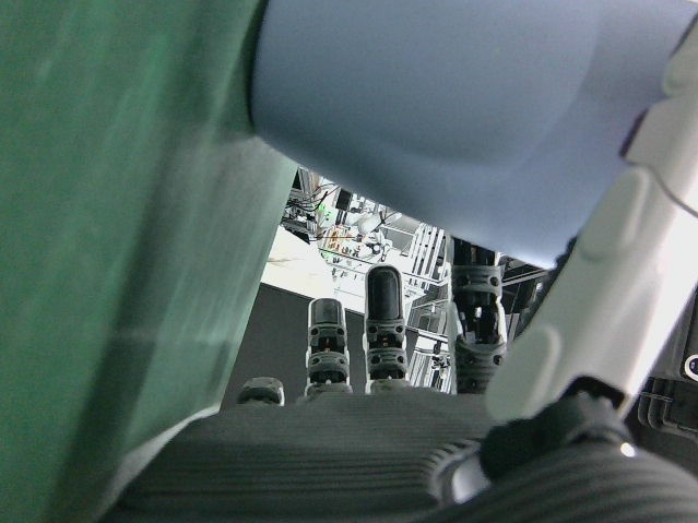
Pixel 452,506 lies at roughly 6.5cm from the camera.
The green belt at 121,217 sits 6.8cm from the camera.
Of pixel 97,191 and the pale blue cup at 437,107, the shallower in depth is pixel 97,191.
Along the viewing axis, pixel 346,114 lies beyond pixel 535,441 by 3.1cm.
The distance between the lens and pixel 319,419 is 9.5cm.
